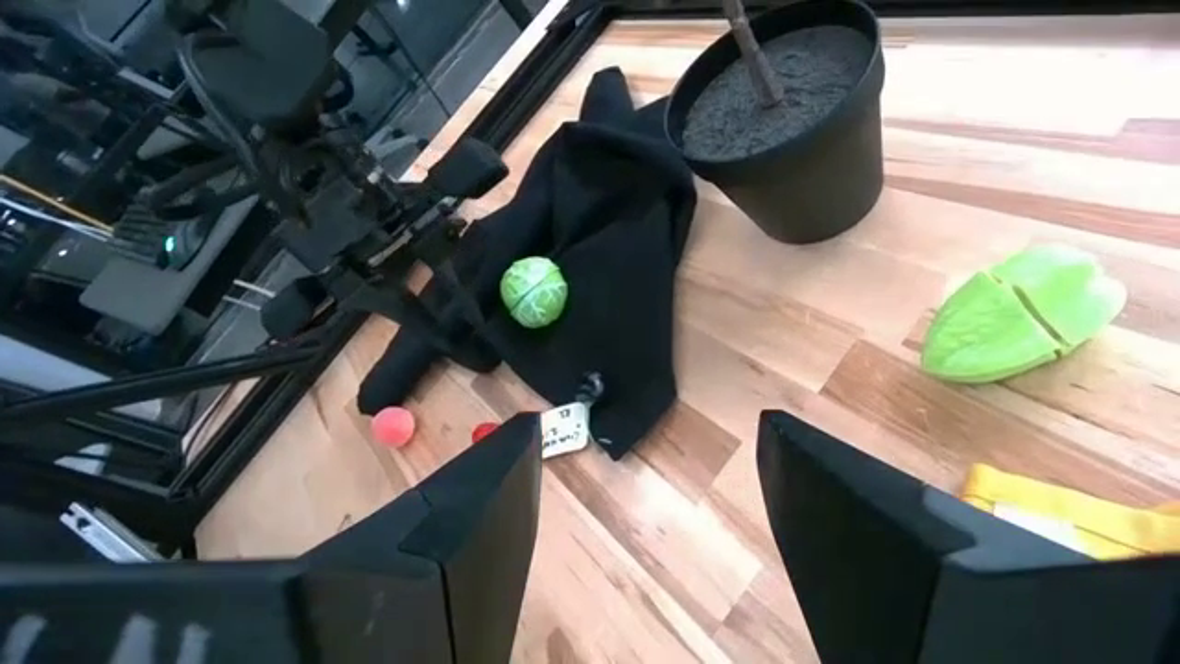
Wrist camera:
<question>With the gripper opened to 3.4 cm, will the lime-green ball seen at (531, 290) fit between the fingers?</question>
<answer>no</answer>
<question>i need the depth for the lime-green ball seen at (531, 290)
A rough figure will do.</question>
<answer>45 cm</answer>
